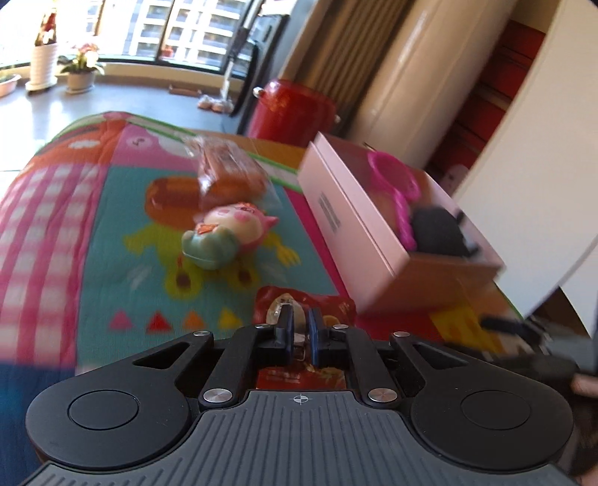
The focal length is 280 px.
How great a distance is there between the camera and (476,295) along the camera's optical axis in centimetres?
32.2

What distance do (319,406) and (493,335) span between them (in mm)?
325

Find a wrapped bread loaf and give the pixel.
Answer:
[228,172]

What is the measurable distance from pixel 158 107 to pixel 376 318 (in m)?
2.09

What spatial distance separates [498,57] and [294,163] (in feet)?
3.63

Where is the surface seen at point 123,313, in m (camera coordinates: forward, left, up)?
(0.140, 0.106, -0.041)

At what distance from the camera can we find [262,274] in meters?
0.21

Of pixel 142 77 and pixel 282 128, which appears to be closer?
pixel 282 128

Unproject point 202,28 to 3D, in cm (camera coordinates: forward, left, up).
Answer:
(188.1, 90.6, 199.8)

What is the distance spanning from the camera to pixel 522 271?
60.8 centimetres

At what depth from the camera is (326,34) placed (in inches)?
31.29

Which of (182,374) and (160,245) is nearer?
(182,374)

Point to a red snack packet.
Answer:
(305, 305)

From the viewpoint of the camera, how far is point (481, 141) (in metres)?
0.89

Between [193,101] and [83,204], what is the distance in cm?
220.1

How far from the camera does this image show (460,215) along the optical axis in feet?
0.96

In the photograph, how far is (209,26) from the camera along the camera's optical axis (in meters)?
1.89

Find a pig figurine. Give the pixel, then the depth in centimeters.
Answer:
(224, 236), 18.0 centimeters

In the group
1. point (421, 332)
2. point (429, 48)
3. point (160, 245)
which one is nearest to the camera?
point (160, 245)

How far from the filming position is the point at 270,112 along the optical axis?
800mm
